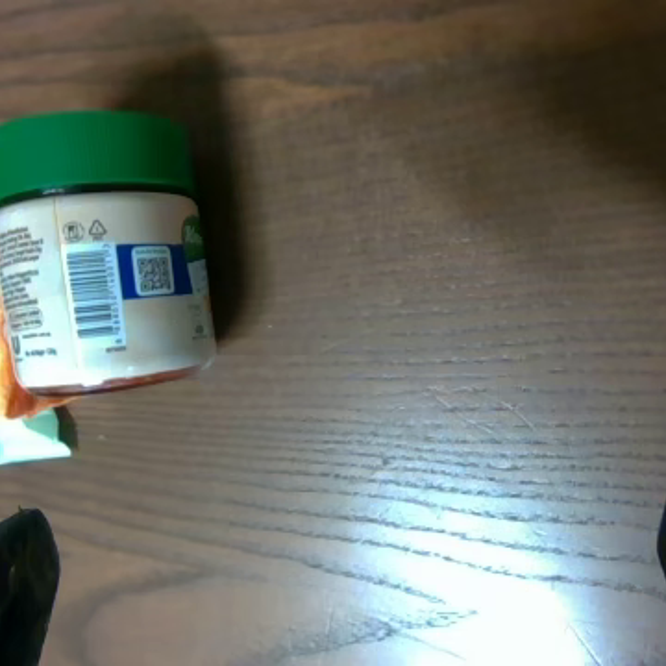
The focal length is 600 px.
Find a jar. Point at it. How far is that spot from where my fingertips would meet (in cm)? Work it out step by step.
Where the fingertips would meet: at (341, 550), depth ≈ 9.5 cm
Jar: at (95, 224), depth ≈ 18.0 cm
Forward = object depth − fingertip depth = 18.0 − 9.5 = 8.5 cm
Right of the fingertips ≈ -7.4 cm
Down from the fingertips ≈ -6.7 cm
Total distance = √(forward² + right² + down²) = √(8.5² + (-7.4)² + (-6.7)²) = 13.1 cm
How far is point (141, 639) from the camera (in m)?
0.268
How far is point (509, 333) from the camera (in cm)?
19.5
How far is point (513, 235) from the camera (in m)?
0.191
